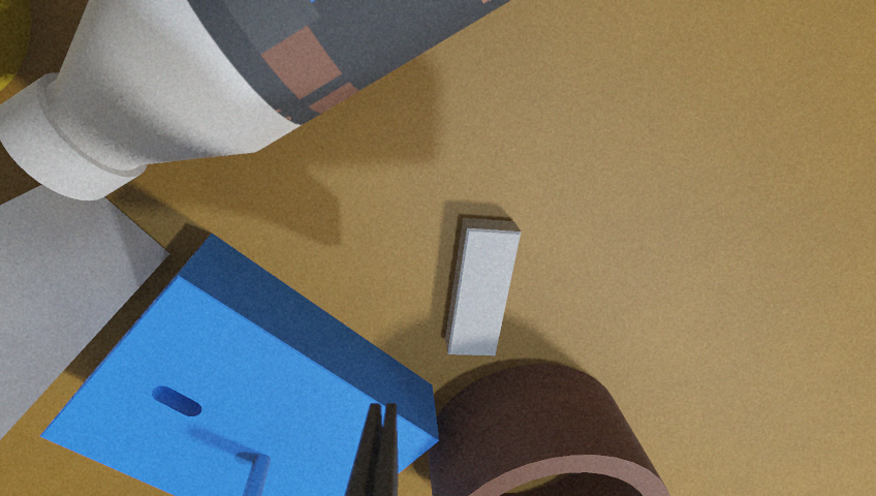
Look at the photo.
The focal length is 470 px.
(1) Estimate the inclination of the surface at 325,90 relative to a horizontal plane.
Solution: 54 degrees.
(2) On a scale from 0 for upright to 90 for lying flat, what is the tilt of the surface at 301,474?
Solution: 90 degrees.
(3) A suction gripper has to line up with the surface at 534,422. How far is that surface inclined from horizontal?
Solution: 90 degrees.
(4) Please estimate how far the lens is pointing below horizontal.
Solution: 63 degrees.
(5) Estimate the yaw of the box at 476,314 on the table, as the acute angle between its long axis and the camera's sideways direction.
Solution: 83 degrees.
